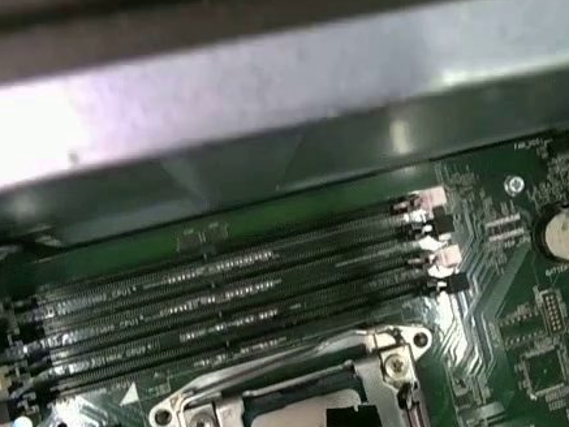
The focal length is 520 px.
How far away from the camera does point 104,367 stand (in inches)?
6.92

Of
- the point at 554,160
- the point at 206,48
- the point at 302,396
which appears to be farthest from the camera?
the point at 554,160

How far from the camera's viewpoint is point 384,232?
0.607 ft

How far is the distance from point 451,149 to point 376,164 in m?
0.030

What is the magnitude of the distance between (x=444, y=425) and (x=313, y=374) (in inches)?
2.14

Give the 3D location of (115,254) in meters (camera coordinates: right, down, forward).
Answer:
(-0.057, 0.014, 0.179)

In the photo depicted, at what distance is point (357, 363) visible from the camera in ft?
0.583

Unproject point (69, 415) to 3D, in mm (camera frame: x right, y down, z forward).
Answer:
(-71, 67, 174)

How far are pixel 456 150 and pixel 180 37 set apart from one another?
0.554 feet

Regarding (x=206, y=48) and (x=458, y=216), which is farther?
(x=458, y=216)

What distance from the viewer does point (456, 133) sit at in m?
0.153

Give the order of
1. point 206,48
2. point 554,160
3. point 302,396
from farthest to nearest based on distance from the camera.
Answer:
point 554,160 → point 302,396 → point 206,48

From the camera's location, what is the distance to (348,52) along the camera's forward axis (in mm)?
37

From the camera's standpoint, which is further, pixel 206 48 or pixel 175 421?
pixel 175 421

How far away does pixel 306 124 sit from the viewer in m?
0.037

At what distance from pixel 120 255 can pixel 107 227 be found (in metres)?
0.012

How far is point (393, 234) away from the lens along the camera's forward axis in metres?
0.185

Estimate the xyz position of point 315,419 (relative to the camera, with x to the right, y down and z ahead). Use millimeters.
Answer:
(11, 70, 173)

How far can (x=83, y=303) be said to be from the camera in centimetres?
17.6

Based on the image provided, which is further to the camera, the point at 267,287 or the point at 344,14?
the point at 267,287

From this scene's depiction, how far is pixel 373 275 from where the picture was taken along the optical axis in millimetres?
184

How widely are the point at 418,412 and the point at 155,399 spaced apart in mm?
91

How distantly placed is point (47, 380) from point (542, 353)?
177 millimetres
